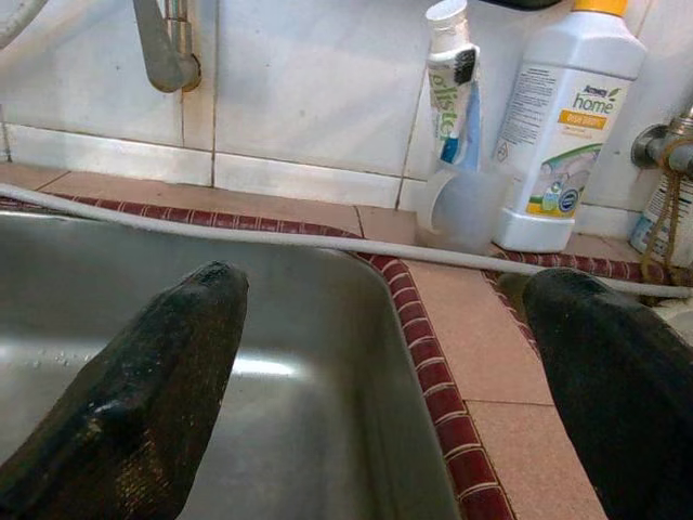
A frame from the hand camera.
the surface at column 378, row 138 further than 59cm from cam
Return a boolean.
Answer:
False
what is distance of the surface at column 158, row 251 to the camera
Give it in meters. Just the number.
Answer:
0.369
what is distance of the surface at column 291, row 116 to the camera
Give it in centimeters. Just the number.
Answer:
42.0
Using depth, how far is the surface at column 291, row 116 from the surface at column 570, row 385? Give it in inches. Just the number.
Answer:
15.1
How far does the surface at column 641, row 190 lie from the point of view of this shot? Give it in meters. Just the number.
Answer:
0.475
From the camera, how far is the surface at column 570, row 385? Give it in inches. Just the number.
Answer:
3.3
